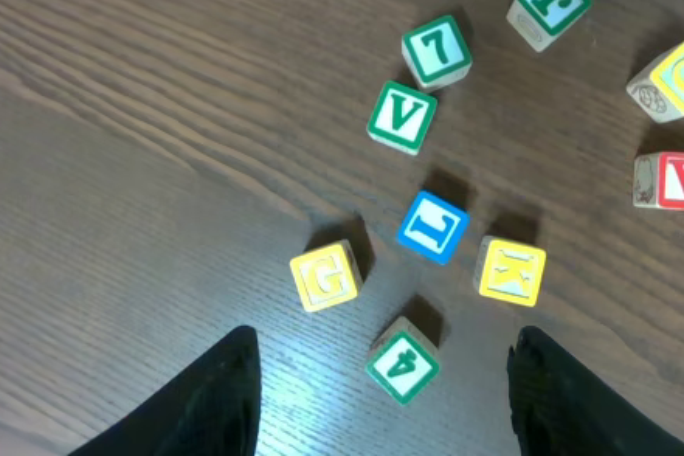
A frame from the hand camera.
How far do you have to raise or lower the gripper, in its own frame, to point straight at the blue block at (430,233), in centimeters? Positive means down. 7.1
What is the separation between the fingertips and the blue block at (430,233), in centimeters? 17.2
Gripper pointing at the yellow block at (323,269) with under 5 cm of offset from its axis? no
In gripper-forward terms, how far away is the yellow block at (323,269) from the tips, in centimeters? 14.9
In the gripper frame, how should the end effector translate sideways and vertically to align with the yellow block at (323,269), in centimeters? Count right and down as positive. -3.0, 9.0
